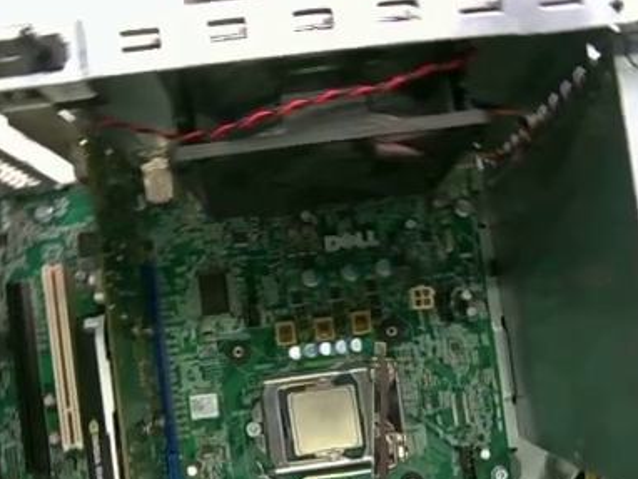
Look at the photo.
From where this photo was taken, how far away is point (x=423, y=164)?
24 cm
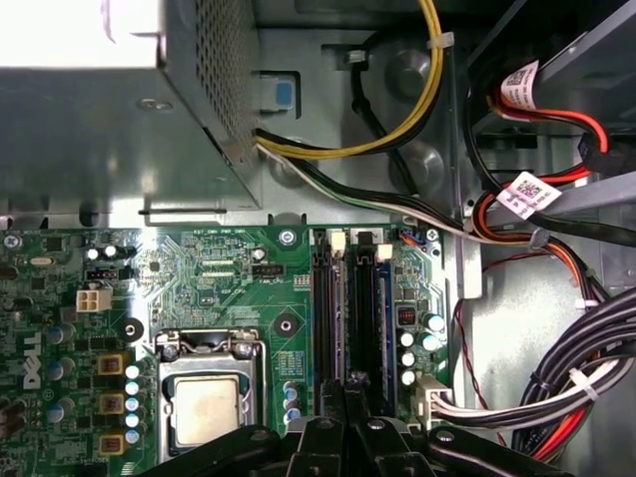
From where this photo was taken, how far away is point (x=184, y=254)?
19 cm
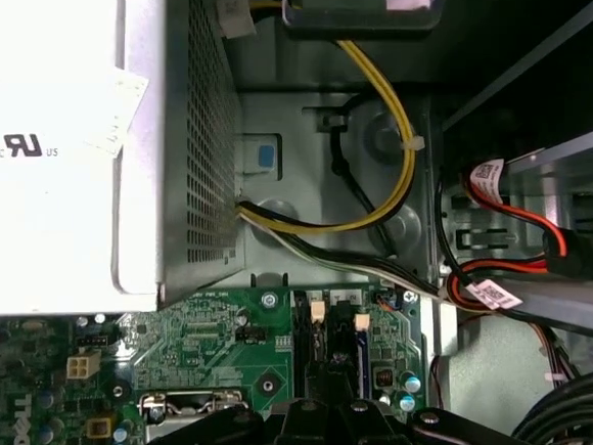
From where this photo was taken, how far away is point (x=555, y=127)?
13 cm
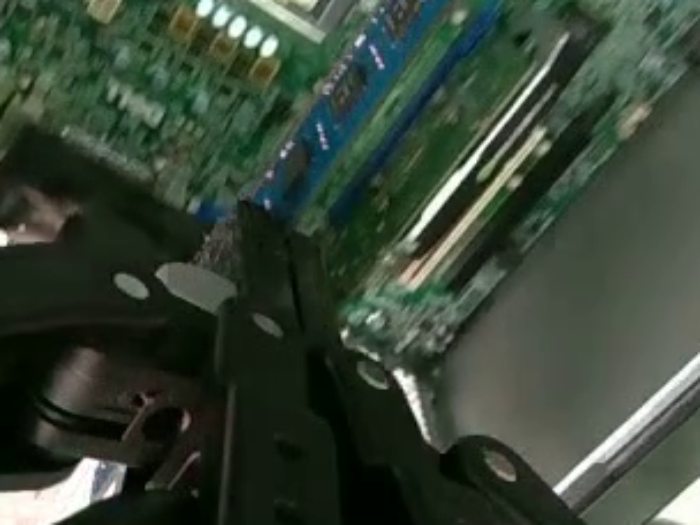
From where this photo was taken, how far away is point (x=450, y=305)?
43 cm
